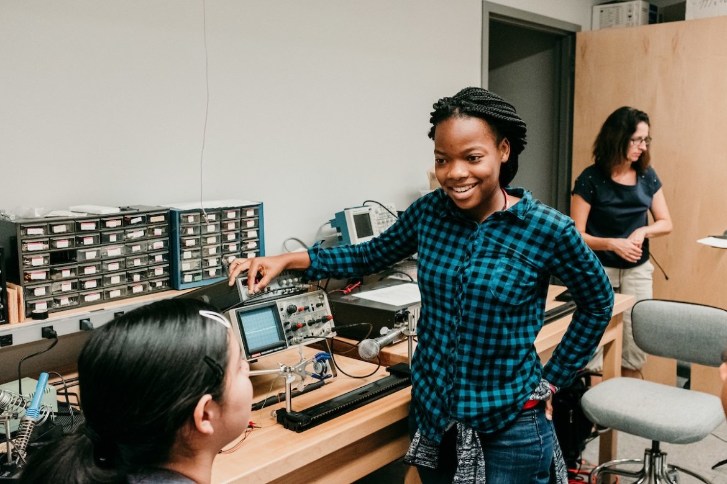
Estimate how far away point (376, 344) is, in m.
1.575
